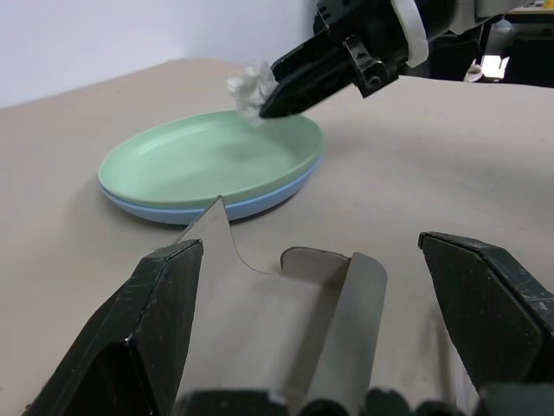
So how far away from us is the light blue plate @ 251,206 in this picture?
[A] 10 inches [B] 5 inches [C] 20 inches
[A] 10 inches
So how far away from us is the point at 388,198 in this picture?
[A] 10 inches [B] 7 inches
[A] 10 inches
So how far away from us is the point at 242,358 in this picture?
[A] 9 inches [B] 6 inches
[B] 6 inches
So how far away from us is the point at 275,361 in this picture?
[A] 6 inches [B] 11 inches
[A] 6 inches
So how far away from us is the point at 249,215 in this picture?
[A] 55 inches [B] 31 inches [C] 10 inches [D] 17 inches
[C] 10 inches
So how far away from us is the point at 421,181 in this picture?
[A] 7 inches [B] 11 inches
[B] 11 inches
